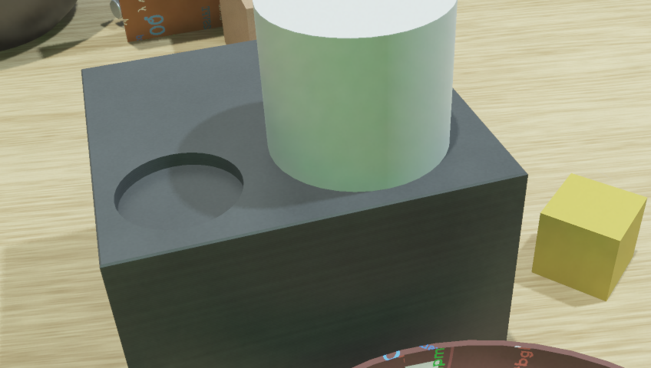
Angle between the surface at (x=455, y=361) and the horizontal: 69 degrees
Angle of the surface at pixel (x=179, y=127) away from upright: 90 degrees
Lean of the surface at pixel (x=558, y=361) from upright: 11 degrees
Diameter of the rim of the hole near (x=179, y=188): 3cm
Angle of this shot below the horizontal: 36 degrees
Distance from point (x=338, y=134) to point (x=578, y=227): 11cm
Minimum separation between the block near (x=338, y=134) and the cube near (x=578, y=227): 3cm
